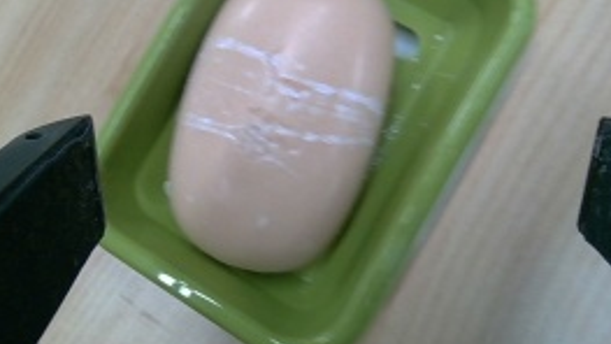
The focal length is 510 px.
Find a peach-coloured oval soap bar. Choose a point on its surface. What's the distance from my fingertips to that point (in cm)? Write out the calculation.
Where the fingertips would meet: at (333, 137), depth ≈ 11.2 cm
Peach-coloured oval soap bar: at (289, 77), depth ≈ 13.9 cm
Ahead = object depth - fingertip depth = 13.9 - 11.2 = 2.7 cm
Right of the fingertips ≈ -1.0 cm
Down from the fingertips ≈ -1.6 cm
Total distance = √(ahead² + right² + down²) = √(2.7² + (-1.0)² + (-1.6)²) = 3.3 cm
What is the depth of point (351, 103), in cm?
13.9
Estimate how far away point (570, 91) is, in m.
0.16
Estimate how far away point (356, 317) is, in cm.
13.2
